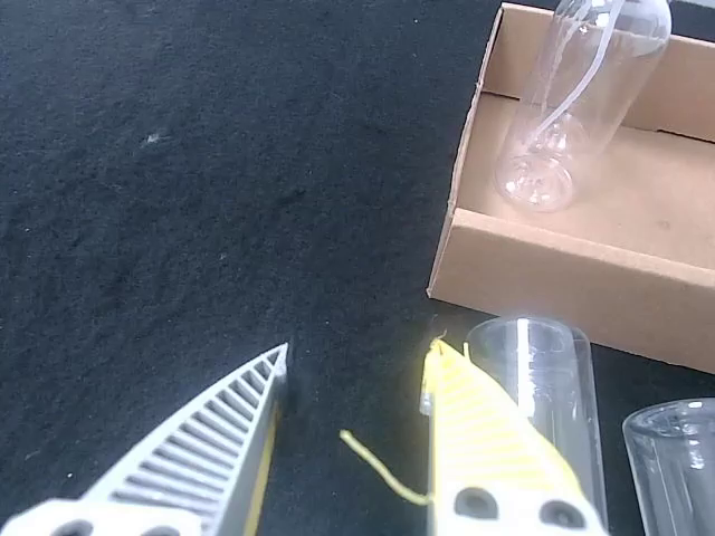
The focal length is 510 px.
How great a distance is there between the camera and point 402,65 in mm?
304

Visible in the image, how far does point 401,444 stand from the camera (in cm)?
18.1

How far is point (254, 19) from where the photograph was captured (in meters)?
0.328

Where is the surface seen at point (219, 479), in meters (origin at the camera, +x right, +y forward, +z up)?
(-0.021, 0.085, -0.036)

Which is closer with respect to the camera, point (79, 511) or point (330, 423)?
point (79, 511)

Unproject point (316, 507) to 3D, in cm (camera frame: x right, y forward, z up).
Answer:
(-0.9, 16.9, -8.1)

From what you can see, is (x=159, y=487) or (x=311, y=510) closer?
(x=159, y=487)

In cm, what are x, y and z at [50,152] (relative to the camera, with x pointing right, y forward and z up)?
(-15.0, 25.9, 5.7)

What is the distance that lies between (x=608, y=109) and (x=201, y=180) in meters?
0.186

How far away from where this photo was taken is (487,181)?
253 mm

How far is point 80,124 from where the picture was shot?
27.1cm

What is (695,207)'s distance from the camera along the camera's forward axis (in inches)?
9.64

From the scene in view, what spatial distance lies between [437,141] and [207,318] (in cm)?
14.9

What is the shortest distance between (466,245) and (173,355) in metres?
0.119

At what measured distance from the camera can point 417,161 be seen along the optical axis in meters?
0.259

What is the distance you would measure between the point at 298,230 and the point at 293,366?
0.219 feet

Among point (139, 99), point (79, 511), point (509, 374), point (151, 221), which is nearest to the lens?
point (79, 511)

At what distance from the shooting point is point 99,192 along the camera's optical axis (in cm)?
24.5

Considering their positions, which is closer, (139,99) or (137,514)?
(137,514)

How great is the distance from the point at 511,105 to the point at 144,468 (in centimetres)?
26.8

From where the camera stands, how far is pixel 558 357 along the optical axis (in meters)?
0.169

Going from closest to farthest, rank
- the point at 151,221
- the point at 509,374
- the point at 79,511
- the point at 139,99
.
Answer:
the point at 79,511
the point at 509,374
the point at 151,221
the point at 139,99

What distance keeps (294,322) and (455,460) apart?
12.5 cm
